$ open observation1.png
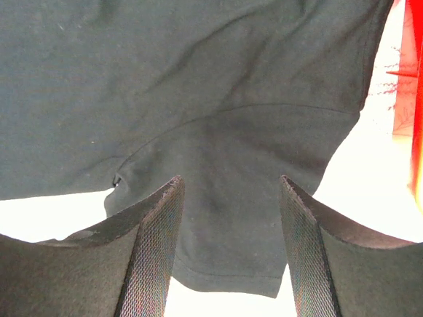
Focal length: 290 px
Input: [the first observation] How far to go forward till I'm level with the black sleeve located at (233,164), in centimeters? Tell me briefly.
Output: It's 5 centimetres.
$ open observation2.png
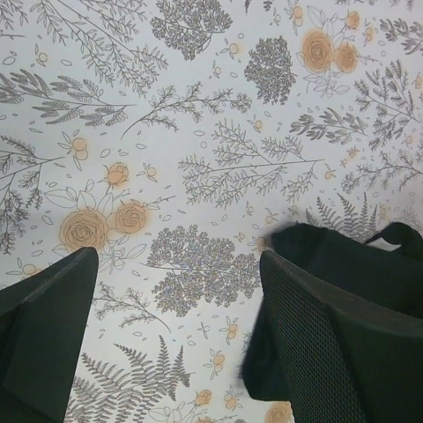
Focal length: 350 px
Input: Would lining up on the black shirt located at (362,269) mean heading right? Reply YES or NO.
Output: YES
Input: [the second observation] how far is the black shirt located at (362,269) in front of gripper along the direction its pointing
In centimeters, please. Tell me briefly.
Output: That'd be 10 centimetres.
